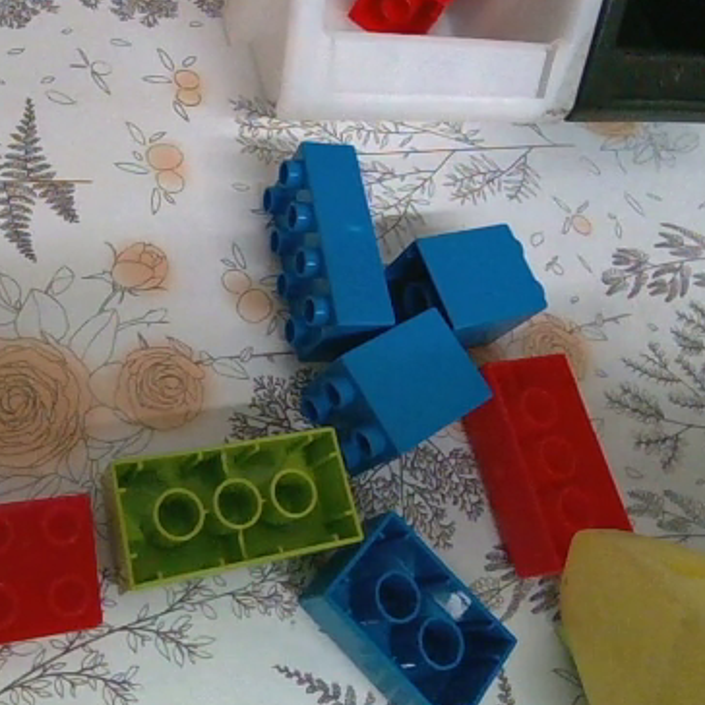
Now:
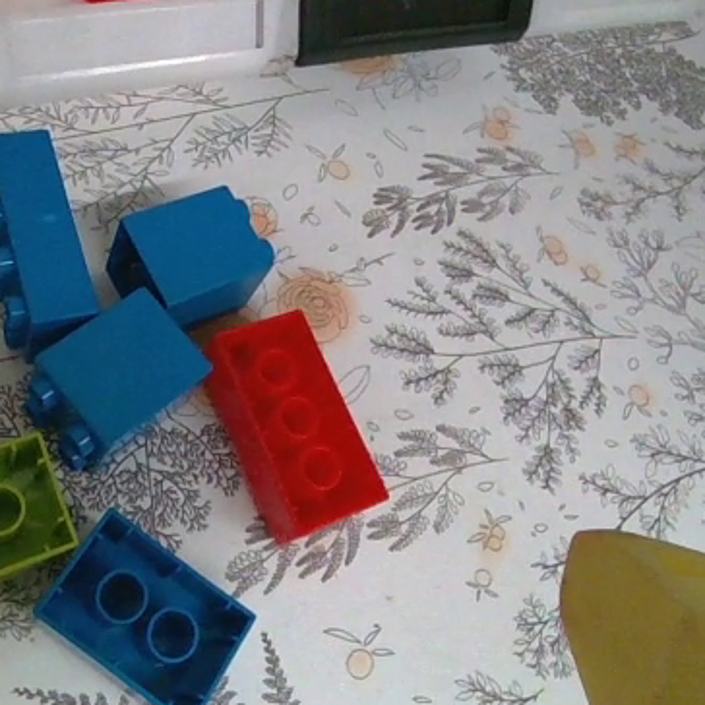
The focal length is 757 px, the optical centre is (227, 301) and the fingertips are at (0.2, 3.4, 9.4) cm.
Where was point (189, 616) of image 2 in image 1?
[455, 628]
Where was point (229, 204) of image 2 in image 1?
[510, 242]
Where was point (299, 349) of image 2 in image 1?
[561, 392]
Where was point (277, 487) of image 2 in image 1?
[536, 520]
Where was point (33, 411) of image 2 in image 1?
[318, 407]
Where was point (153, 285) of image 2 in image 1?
[443, 307]
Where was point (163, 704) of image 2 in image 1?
out of view
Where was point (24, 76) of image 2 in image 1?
[335, 92]
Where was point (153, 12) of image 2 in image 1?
[454, 50]
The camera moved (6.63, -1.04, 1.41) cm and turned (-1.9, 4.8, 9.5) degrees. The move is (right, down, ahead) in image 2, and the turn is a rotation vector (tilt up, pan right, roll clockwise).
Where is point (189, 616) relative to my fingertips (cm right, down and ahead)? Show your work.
In image 1: (455, 628)
Lens distortion: small
Without the rotation = (455, 628) rotated by (1.9, -4.8, -9.5) degrees = (432, 556)
Disparity in x = 432 − 189 = 243 px
Pixels from centre = 432 − 227 = 205 px
Depth = (focal length × move right − pixels from centre × move ahead) / disparity = (757 × 6.63 − 205 × 1.41) / 243 = (5018.91 − 289.05) / 243 = 4729.86 / 243 = 19.5 cm
Right of the camera = (x − centre x) × depth / focal length = (189 − 227) × 19.5 / 757 = -1.0 cm
Down from the camera = (y − centre y) × depth / focal length = (616 − 301) × 19.5 / 757 = 8.1 cm
From the fingertips = (right, down, depth) − fingertips = (-1.0, 8.1, 19.5) − (0.2, 3.4, 9.4) = (-1.2, 4.7, 10.1) cm
Between the fingers? no
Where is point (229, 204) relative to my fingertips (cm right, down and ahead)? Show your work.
In image 1: (510, 242)
Lens distortion: small
Without the rotation = (510, 242) rotated by (1.9, -4.8, -9.5) degrees = (426, 179)
Disparity in x = 426 − 229 = 197 px
Pixels from centre = 426 − 227 = 199 px
Depth = (focal length × move right − pixels from centre × move ahead) / disparity = (757 × 6.63 − 199 × 1.41) / 197 = (5018.91 − 280.59) / 197 = 4738.32 / 197 = 24.1 cm
Right of the camera = (x − centre x) × depth / focal length = (229 − 227) × 24.1 / 757 = 0.1 cm
Down from the camera = (y − centre y) × depth / focal length = (204 − 301) × 24.1 / 757 = -3.1 cm
From the fingertips = (right, down, depth) − fingertips = (0.1, -3.1, 24.1) − (0.2, 3.4, 9.4) = (-0.1, -6.5, 14.7) cm
Between the fingers? no
